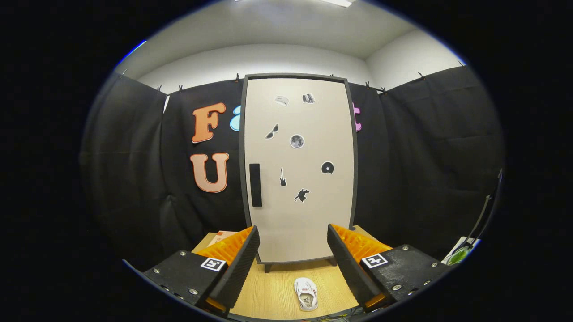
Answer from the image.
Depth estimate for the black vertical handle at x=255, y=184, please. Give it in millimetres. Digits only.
398
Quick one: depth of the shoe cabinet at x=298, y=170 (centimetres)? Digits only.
41.6
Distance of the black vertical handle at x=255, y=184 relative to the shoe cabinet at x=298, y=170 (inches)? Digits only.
5.2
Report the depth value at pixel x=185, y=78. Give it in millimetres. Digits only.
878
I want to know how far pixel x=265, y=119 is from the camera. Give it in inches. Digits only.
15.8
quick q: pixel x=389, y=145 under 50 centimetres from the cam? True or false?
false
